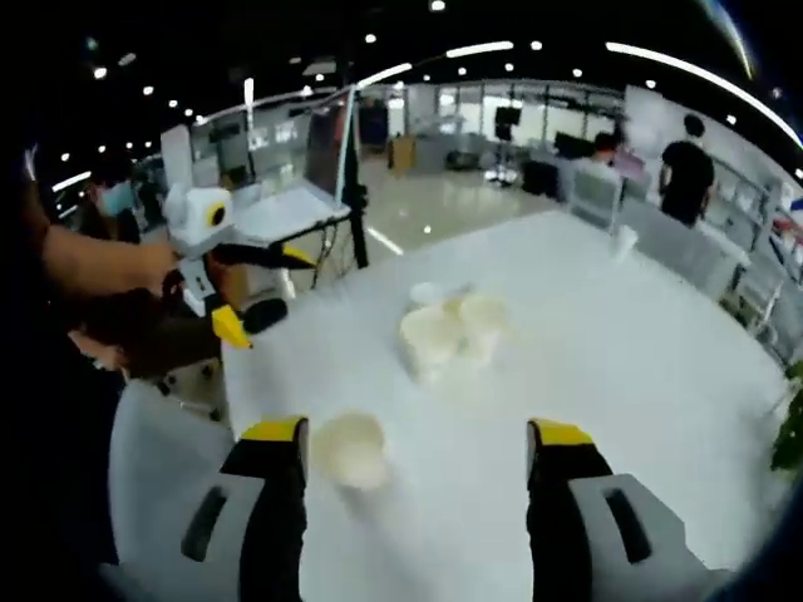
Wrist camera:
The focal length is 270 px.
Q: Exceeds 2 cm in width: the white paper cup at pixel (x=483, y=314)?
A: Yes
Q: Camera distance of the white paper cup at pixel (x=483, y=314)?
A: 35 cm
